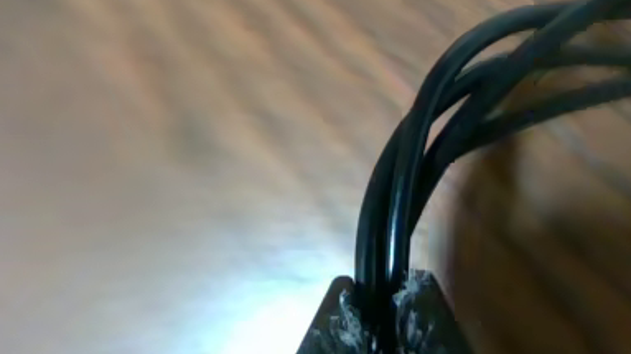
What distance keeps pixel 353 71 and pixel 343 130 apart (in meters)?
0.015

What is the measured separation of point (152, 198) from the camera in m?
0.151

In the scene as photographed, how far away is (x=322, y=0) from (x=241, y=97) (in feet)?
0.107

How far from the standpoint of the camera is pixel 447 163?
109 millimetres

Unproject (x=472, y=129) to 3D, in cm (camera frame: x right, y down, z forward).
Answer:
(3.2, -1.0, 10.7)

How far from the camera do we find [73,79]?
0.167 meters

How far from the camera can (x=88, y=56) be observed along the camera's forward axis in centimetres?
16.5

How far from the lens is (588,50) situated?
4.12 inches

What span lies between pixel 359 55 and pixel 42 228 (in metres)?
0.108

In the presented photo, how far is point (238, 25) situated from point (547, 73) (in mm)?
81

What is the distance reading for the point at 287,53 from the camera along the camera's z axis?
137 mm

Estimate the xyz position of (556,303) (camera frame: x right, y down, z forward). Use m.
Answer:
(0.049, 0.026, 0.106)

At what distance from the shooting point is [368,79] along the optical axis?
0.417 ft

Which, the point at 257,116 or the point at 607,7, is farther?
the point at 257,116

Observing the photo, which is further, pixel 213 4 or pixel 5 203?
pixel 5 203

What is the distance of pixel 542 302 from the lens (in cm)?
10.7

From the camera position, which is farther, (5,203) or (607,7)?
(5,203)

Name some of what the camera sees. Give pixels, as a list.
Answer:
- black cables [557,51]
